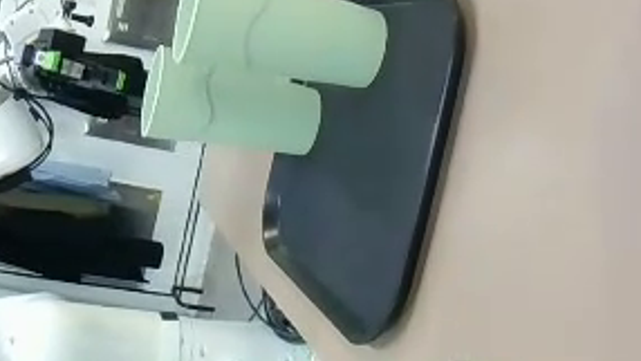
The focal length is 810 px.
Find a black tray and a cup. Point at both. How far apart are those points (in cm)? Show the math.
Black tray: pixel (348, 207), depth ≈ 64.0 cm
Cup: pixel (243, 19), depth ≈ 59.6 cm
Offset in the image plane ≈ 16.5 cm
Depth offset = 64.0 - 59.6 = 4.4 cm
Distance = √(offset in the image plane² + depth offset²) = √(16.5² + 4.4²) = 17.1 cm
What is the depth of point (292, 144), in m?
0.76
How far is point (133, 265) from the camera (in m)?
4.32
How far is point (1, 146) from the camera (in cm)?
116.7
